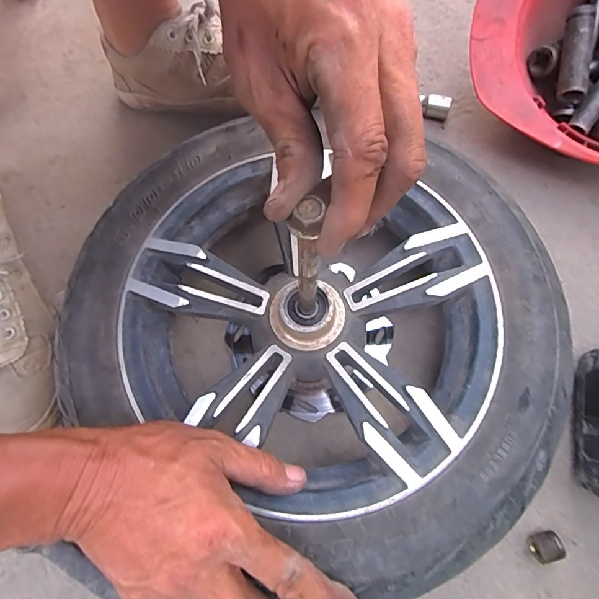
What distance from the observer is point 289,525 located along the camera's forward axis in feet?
0.84

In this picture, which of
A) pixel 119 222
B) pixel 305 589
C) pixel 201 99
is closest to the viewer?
pixel 305 589

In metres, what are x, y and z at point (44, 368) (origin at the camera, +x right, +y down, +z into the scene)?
(-0.216, 0.058, 0.350)

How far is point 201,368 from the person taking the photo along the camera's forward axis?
0.38 meters

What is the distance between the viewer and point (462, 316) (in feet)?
1.04

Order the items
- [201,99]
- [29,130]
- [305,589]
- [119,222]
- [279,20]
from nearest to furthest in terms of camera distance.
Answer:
[279,20]
[305,589]
[119,222]
[201,99]
[29,130]

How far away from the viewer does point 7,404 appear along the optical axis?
1.115 feet

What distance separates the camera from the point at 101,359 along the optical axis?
295mm

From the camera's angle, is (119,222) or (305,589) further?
(119,222)

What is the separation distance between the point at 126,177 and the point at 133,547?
34.9cm

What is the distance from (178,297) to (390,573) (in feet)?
0.74

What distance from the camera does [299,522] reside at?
257 mm

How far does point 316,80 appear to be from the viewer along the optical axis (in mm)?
152

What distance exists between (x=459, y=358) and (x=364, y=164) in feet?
0.66

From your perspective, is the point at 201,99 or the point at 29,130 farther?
the point at 29,130

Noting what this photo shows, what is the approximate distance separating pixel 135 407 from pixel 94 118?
34.4cm

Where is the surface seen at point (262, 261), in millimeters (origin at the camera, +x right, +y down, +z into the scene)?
(-37, -38, 414)

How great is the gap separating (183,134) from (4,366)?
27.8cm

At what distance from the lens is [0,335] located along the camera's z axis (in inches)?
13.46

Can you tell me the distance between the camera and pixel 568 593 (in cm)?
31.5

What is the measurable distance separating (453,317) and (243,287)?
0.17m

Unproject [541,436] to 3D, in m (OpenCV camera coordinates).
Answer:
(0.154, 0.087, 0.264)

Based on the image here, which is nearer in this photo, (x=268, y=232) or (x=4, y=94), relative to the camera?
(x=268, y=232)
